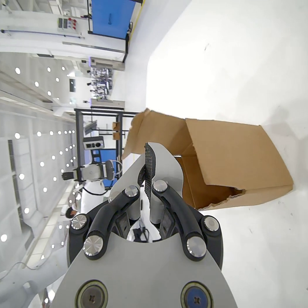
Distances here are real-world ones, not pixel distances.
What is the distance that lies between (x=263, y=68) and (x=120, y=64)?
12.633ft

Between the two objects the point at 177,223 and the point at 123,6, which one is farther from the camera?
the point at 123,6

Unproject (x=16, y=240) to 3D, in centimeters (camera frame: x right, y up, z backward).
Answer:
(-363.1, -229.4, -348.6)

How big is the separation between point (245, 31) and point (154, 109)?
0.371 metres

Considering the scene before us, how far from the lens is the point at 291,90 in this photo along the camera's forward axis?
149 millimetres

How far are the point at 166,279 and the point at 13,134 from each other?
5124mm

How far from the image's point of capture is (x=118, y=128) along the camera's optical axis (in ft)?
4.295

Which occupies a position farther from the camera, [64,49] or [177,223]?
[64,49]

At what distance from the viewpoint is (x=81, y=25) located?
2569 mm

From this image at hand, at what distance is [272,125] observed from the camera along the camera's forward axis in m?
0.173

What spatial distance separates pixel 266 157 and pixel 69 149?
6.588 metres

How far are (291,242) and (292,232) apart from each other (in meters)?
0.013

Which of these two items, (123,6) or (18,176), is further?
(18,176)

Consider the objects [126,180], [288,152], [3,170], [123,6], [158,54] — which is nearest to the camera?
[126,180]

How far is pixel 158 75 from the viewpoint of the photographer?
0.496 meters

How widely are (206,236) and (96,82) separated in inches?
195.82

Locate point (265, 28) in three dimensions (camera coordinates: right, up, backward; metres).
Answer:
(0.149, 0.167, -0.167)

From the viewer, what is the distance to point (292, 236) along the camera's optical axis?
153mm

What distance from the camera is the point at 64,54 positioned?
9.296ft

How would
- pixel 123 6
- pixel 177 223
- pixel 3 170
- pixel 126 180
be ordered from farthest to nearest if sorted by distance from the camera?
pixel 3 170 → pixel 123 6 → pixel 126 180 → pixel 177 223

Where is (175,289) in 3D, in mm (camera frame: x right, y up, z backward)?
(7, -49, -50)

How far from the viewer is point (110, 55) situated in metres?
3.034

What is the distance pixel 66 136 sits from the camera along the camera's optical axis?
555.7 cm
